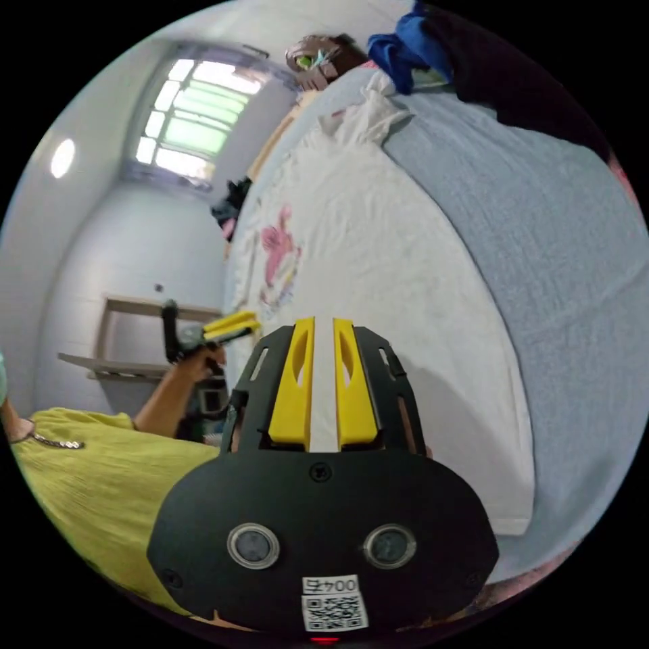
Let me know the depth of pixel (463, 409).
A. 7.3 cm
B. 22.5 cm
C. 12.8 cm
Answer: C
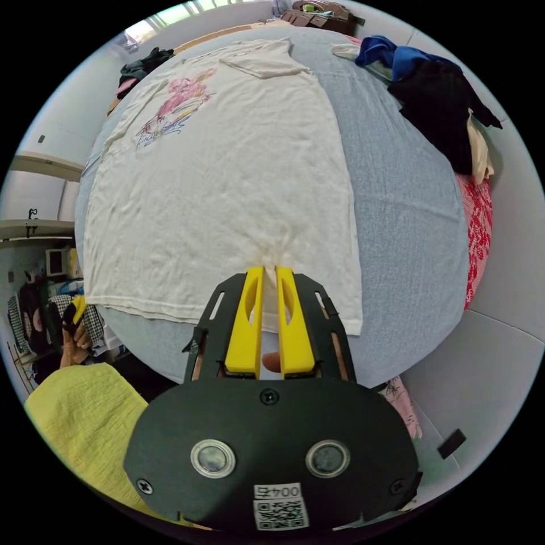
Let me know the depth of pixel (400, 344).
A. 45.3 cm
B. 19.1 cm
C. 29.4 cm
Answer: B
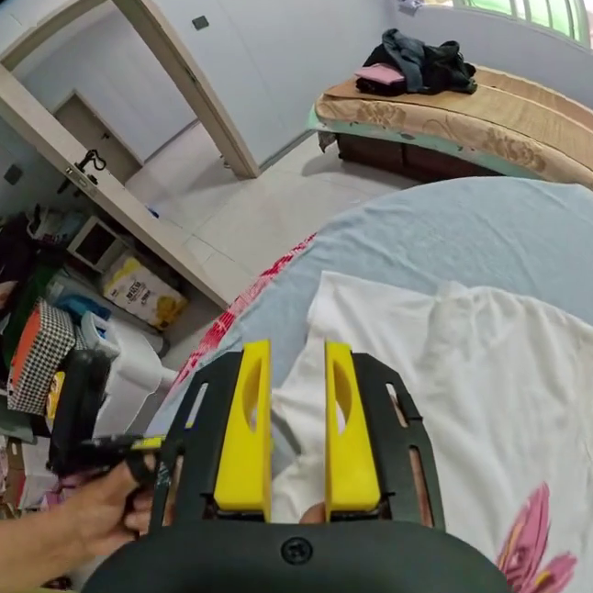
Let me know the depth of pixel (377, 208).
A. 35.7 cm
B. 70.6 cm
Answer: A
